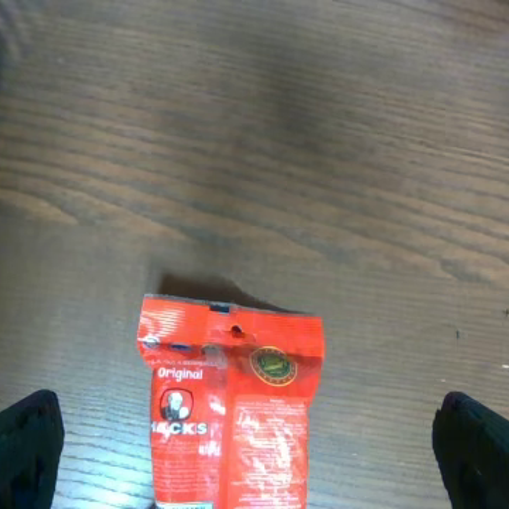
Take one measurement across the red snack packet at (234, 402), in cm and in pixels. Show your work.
Real size ≈ 8.7 cm
Edges: (151, 402), (310, 402)
Size in pixels = 310 − 151 = 159 px
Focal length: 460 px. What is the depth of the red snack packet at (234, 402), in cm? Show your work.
Distance = focal length × real size / size in pixels = 460 × 8.7 / 159 = 25.2 cm
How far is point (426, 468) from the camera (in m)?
0.286
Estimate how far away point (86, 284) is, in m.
0.289
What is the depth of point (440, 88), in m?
0.329
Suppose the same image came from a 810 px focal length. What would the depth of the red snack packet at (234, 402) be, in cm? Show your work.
Distance = focal length × real size / size in pixels = 810 × 8.7 / 159 = 44.3 cm
